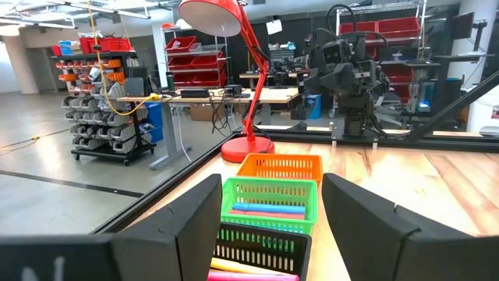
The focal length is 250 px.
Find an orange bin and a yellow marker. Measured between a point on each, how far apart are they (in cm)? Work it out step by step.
Orange bin: at (263, 165), depth: about 53.4 cm
Yellow marker: at (224, 264), depth: about 30.2 cm
Gap in the image plane: about 11.6 cm
Depth gap = 53.4 - 30.2 = 23.2 cm
Distance = sqrt(gap in the image plane^2 + depth gap^2) = sqrt(11.6^2 + 23.2^2) = 25.9 cm
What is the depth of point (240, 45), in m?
4.868
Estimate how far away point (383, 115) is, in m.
3.513
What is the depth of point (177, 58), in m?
5.156
